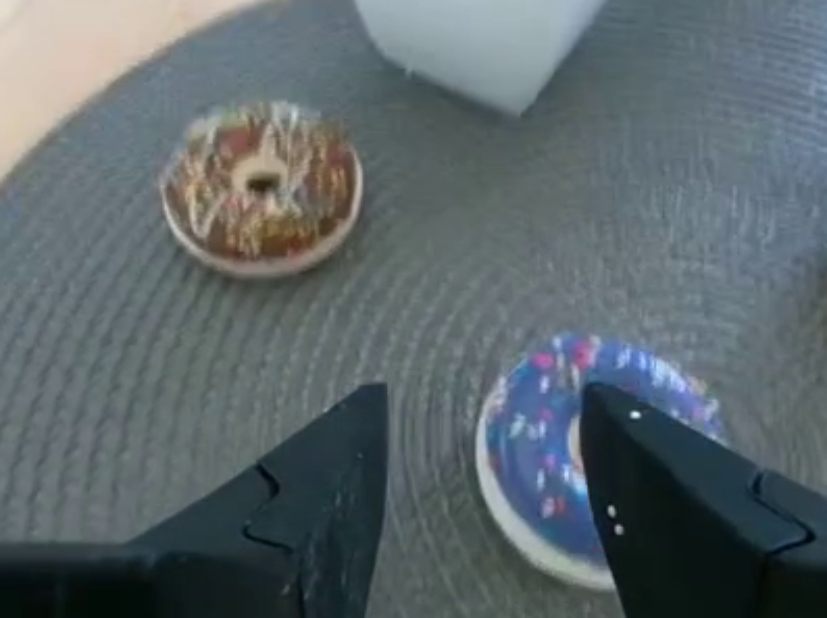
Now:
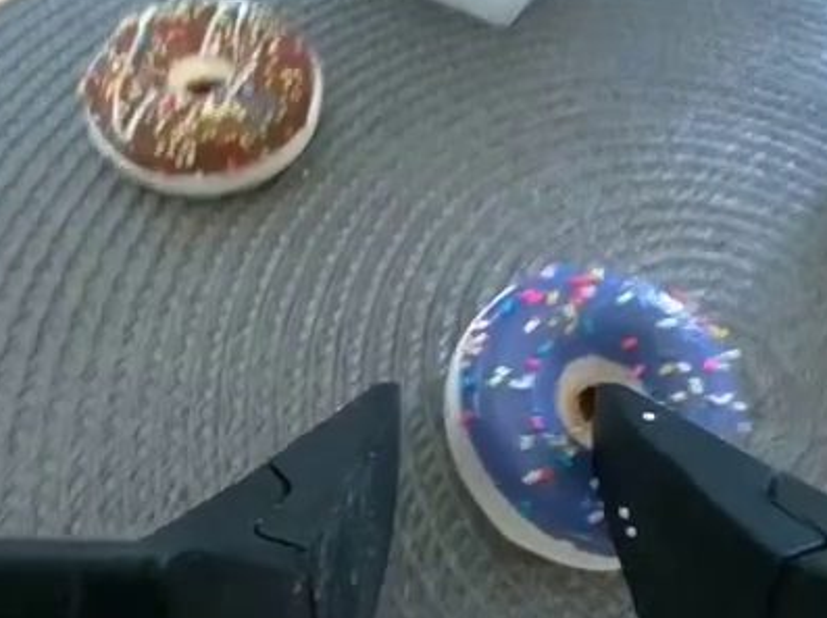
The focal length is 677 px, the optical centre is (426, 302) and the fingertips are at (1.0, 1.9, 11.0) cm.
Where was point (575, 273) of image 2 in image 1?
[579, 339]
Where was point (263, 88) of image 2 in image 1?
[315, 189]
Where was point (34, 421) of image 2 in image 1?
[131, 476]
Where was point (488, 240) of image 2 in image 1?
[508, 310]
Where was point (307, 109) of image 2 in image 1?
[351, 202]
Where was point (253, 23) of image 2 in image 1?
[303, 130]
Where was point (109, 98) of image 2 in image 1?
[187, 201]
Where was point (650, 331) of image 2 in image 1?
[647, 388]
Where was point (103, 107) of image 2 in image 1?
[182, 208]
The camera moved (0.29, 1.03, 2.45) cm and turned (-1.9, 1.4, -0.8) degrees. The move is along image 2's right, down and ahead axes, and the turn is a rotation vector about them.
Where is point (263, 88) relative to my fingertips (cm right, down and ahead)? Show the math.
Match in image 1: (315, 189)
Lens distortion: small
Corrected for the turn = (315, 189) rotated by (1.9, -1.4, 0.8) degrees = (299, 164)
Disparity in y = 164 - 88 = 76 px
Pixels from centre = 164 - 302 = -138 px
Depth = (focal length * move down - pixels from centre * move ahead) / disparity = (677 * 1.03 - (-138) * 2.45) / 76 = (697.31 - (-338.1)) / 76 = 1035.41 / 76 = 13.6 cm
Right of the camera = (x - centre x) * depth / focal length = (263 - 426) * 13.6 / 677 = -3.3 cm
Down from the camera = (y - centre y) * depth / focal length = (88 - 302) * 13.6 / 677 = -4.3 cm
From the fingertips = (right, down, depth) - fingertips = (-3.3, -4.3, 13.6) - (1.0, 1.9, 11.0) = (-4.3, -6.2, 2.6) cm
Between the fingers? no
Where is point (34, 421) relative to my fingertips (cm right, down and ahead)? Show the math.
Match in image 1: (131, 476)
Lens distortion: small
Corrected for the turn = (131, 476) rotated by (1.9, -1.4, 0.8) degrees = (111, 450)
Disparity in x = 111 - 34 = 77 px
Pixels from centre = 111 - 426 = -315 px
Depth = (focal length * move right - pixels from centre * move ahead) / disparity = (677 * 0.29 - (-315) * 2.45) / 77 = (196.33 - (-771.75)) / 77 = 968.08 / 77 = 12.6 cm
Right of the camera = (x - centre x) * depth / focal length = (34 - 426) * 12.6 / 677 = -7.3 cm
Down from the camera = (y - centre y) * depth / focal length = (421 - 302) * 12.6 / 677 = 2.2 cm
From the fingertips = (right, down, depth) - fingertips = (-7.3, 2.2, 12.6) - (1.0, 1.9, 11.0) = (-8.3, 0.3, 1.6) cm
Between the fingers? no
